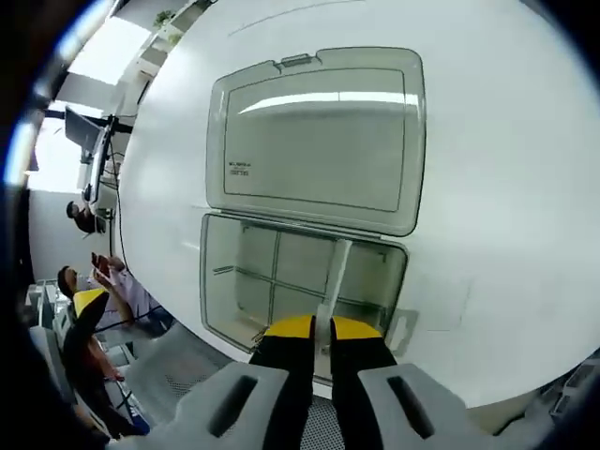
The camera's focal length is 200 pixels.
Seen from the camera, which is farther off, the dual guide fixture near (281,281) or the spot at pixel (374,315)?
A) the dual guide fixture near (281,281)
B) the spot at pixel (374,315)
A)

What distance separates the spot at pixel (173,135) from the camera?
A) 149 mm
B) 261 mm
B)

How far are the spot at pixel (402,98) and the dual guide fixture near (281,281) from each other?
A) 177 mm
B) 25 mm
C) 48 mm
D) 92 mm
A)

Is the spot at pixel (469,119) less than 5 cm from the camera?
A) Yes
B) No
B)

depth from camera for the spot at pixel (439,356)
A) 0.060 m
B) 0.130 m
B)

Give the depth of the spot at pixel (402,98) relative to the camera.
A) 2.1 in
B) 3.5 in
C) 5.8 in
B)

